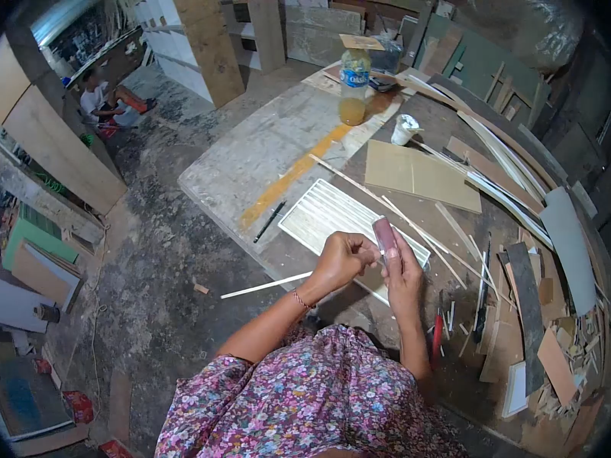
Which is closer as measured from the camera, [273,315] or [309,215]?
[273,315]

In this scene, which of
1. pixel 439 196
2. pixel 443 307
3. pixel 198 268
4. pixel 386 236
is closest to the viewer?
pixel 386 236

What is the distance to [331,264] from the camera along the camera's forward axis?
307 millimetres

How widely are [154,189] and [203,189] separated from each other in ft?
5.188

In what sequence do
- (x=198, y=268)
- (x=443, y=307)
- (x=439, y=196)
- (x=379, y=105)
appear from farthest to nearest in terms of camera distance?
(x=198, y=268)
(x=379, y=105)
(x=439, y=196)
(x=443, y=307)

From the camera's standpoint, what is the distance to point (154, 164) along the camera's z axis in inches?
76.62

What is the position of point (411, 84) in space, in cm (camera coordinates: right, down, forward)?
(46.9, -64.1, 81.2)

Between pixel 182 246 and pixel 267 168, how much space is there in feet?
3.955

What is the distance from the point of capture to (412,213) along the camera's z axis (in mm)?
566

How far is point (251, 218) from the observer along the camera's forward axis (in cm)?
63.6

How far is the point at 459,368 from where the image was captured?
39.9 centimetres

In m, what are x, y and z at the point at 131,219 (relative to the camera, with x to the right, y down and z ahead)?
(-1.587, -0.099, 1.718)

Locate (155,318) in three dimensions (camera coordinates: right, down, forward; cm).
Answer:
(-110.3, 65.2, 137.1)

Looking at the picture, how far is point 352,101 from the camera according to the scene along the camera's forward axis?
691mm

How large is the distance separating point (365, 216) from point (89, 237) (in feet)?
8.504

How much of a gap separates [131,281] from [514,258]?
89.95 inches

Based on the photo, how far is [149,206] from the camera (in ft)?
5.771

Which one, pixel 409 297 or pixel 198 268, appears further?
pixel 198 268

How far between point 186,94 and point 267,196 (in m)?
3.122

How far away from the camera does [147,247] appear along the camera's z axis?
5.206 ft

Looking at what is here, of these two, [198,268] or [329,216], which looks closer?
[329,216]

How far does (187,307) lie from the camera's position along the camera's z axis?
137.7 cm

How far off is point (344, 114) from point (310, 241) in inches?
19.29
